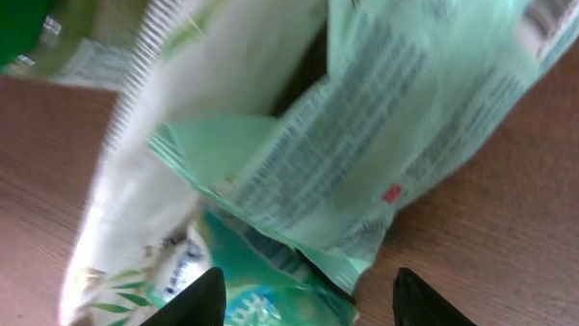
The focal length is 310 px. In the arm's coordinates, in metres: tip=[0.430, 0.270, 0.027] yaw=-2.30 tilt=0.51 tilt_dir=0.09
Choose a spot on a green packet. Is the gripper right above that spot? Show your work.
Green packet: pixel (437, 60)
Spot straight below the gripper: (323, 266)
Error right in the image: about 0.035 m
Error up in the image: about 0.060 m
Image right, in the arm's axes = (cos(yaw), sin(yaw)) = (cos(-2.30), sin(-2.30)) = (-0.666, -0.746)
Image up, in the arm's axes = (-sin(yaw), cos(yaw)) = (0.746, -0.666)
Move = error right * image right + error up * image up = 0.035 * (-0.666, -0.746) + 0.060 * (0.746, -0.666) = (0.021, -0.066) m
Goal = tip + move = (0.430, 0.270) + (0.021, -0.066) = (0.451, 0.204) m
Distance to move = sqrt(0.021^2 + (-0.066)^2) = 0.069 m
Lined up (within 0.02 m)? 0.069 >= 0.02, so no
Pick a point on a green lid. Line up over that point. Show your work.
Green lid: pixel (15, 15)
Spot straight below the gripper: (323, 266)
Error right in the image: about -0.066 m
Error up in the image: about 0.075 m
Image right, in the arm's axes = (cos(yaw), sin(yaw)) = (cos(-2.30), sin(-2.30)) = (-0.666, -0.746)
Image up, in the arm's axes = (-sin(yaw), cos(yaw)) = (0.746, -0.666)
Move = error right * image right + error up * image up = -0.066 * (-0.666, -0.746) + 0.075 * (0.746, -0.666) = (0.100, -0.001) m
Goal = tip + move = (0.430, 0.270) + (0.100, -0.001) = (0.530, 0.269) m
Distance to move = sqrt(0.100^2 + (-0.001)^2) = 0.100 m
Lined up before moving (within 0.02 m)? 0.100 >= 0.02, so no
